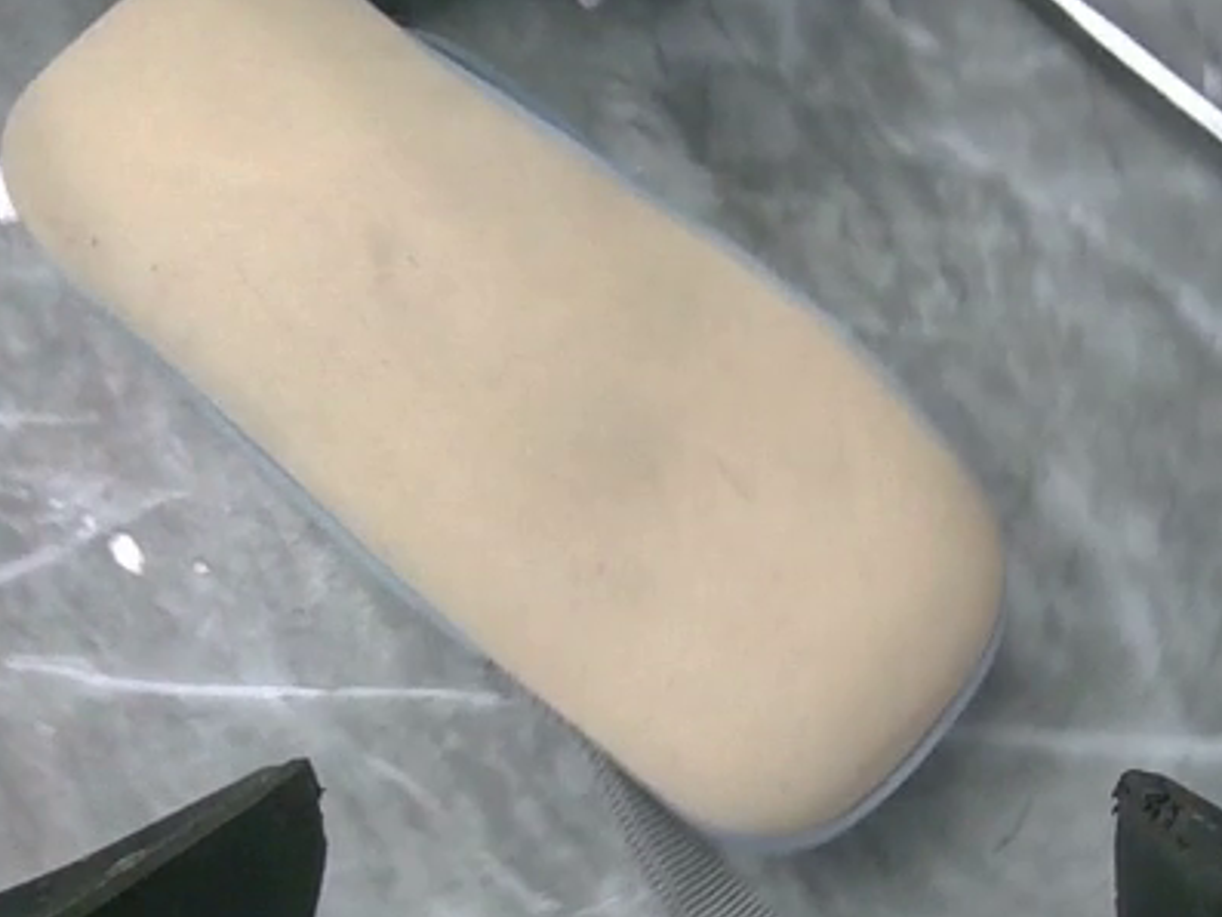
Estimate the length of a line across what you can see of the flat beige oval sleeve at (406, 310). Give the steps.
Actual size ≈ 17.3 cm
Edges: (89, 26), (917, 767)
Size in the image = √((917 - 89)² + (767 - 26)²) = 1111 px
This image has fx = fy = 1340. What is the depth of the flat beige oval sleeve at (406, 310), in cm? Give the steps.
Depth = focal length × actual size / size in the image = 1340 × 17.3 / 1111 = 20.9 cm
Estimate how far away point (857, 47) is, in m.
0.257
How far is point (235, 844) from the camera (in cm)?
12.6
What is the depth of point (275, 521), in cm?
26.0
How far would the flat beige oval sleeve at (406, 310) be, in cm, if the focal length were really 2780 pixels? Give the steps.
Depth = focal length × actual size / size in the image = 2780 × 17.3 / 1111 = 43.3 cm
